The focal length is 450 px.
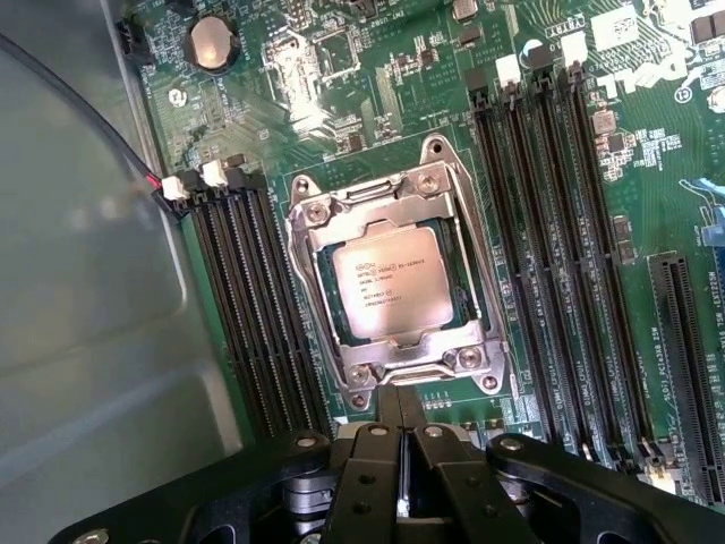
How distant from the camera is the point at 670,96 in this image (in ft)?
0.491

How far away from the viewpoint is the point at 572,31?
0.505 feet

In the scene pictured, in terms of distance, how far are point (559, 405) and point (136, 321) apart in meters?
0.168

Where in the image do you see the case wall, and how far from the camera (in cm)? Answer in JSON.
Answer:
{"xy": [91, 283], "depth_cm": 15.7}

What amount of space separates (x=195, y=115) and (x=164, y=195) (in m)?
0.040

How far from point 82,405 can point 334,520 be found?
4.50 inches

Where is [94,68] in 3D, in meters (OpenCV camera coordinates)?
(-0.109, -0.085, 0.179)

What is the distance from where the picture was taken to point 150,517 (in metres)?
0.076

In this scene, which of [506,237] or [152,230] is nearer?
[506,237]

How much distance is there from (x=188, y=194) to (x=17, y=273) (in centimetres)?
7.1

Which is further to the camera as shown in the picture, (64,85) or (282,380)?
(282,380)

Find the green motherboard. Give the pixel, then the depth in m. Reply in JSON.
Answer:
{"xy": [340, 102], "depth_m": 0.179}

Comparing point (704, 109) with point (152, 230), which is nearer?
point (704, 109)

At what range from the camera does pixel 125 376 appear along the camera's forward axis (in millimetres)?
164

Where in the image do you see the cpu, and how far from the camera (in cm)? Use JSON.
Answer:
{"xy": [389, 281], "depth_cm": 17.7}

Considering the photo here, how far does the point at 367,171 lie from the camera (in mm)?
180

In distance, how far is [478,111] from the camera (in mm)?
160

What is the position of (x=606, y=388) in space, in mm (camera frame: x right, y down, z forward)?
(92, 42, 166)

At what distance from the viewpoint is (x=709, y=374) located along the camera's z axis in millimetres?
159

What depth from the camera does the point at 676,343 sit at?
15.9 cm
